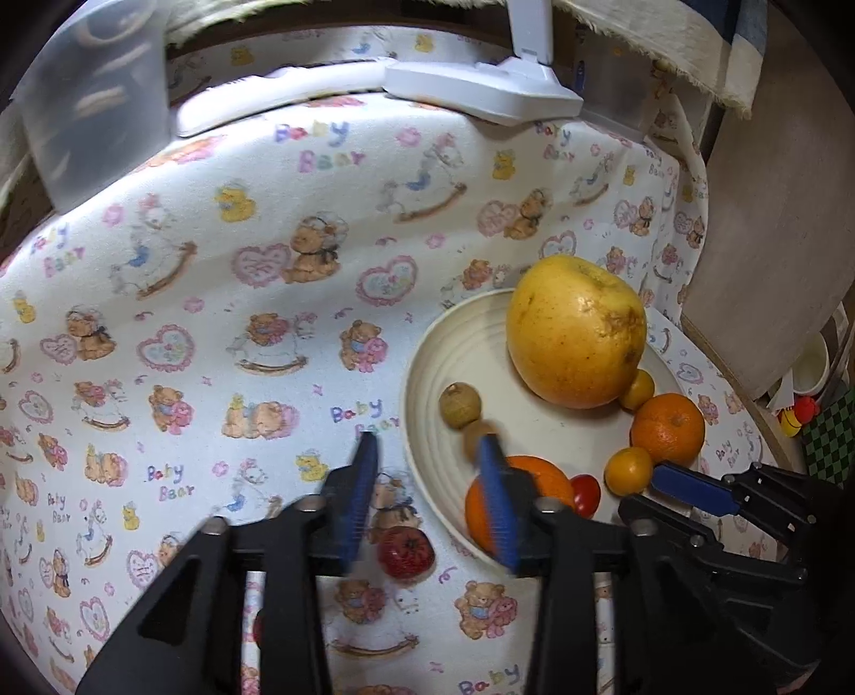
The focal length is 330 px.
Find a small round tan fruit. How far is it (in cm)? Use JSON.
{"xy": [458, 401], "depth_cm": 16.7}
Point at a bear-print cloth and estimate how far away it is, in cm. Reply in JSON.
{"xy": [245, 302], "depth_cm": 14.3}
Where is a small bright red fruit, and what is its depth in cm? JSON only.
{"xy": [405, 551], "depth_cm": 12.1}
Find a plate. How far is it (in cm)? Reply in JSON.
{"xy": [464, 346], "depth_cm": 20.5}
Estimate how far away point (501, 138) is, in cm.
13.5
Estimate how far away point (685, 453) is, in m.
0.14
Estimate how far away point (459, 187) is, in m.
0.15
